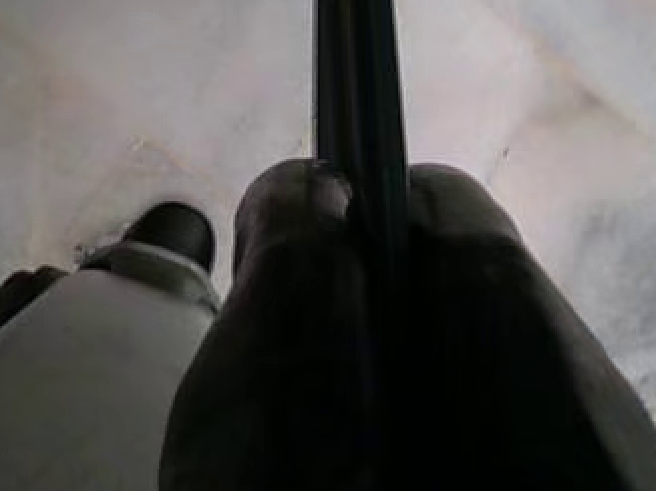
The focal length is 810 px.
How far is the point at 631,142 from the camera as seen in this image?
2.174 feet

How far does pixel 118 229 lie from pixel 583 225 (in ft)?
1.207

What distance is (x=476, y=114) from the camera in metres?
0.637

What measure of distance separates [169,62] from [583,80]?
0.330 m

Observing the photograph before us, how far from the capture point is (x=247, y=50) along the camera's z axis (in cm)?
59.9

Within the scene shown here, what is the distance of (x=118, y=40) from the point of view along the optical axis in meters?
0.581

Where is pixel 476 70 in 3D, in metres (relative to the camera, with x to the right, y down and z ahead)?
(0.116, -0.139, 0.633)

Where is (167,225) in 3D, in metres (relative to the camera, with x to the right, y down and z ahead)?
(-0.118, -0.015, 0.581)

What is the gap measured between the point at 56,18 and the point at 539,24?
378 millimetres

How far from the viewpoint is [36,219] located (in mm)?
589

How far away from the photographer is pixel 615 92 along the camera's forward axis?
0.656m

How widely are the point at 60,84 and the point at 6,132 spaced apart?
54mm

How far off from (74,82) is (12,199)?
10.0 centimetres

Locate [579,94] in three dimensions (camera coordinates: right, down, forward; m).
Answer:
(0.200, -0.122, 0.651)

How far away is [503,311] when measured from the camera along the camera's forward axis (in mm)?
67

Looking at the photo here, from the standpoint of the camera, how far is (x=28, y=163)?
22.94 inches

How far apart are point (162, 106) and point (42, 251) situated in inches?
5.60

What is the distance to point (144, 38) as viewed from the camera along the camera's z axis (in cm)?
58.4
